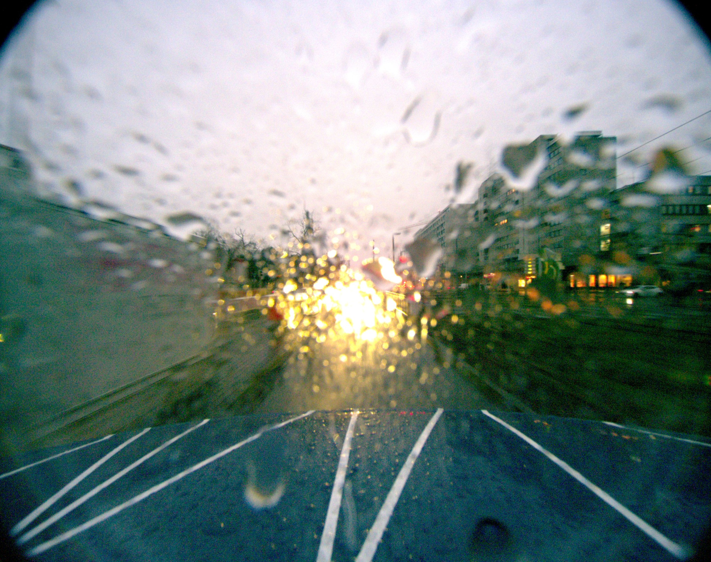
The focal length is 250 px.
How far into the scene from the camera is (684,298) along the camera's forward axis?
591 inches

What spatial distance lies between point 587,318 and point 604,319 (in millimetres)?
588

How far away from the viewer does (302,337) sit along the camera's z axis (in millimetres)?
7489

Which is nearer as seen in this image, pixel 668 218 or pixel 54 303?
pixel 54 303

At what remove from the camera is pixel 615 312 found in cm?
1392

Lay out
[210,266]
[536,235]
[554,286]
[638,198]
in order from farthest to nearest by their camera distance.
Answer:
[536,235] → [638,198] → [554,286] → [210,266]

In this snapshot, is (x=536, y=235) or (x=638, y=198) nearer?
(x=638, y=198)

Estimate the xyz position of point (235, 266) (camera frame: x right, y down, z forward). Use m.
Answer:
(-2.66, -0.38, 5.49)

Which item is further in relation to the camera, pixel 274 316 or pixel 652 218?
pixel 652 218

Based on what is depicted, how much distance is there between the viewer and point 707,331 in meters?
8.45

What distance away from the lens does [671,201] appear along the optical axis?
45.6 meters

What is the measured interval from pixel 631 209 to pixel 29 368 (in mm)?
77928

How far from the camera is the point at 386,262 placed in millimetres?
36860

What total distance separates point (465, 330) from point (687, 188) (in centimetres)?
7062

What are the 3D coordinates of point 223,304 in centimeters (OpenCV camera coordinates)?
(-259, 40, 486)

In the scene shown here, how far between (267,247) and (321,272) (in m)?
56.0

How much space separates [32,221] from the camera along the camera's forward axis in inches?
522

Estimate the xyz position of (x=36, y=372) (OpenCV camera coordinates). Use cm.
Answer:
(-478, 132, 373)

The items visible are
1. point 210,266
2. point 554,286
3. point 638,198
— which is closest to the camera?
point 210,266

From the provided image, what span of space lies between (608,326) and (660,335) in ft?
5.67

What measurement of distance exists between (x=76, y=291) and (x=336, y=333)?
10661mm

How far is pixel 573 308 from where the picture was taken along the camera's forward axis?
1637 centimetres

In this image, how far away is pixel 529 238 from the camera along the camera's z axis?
65602 mm
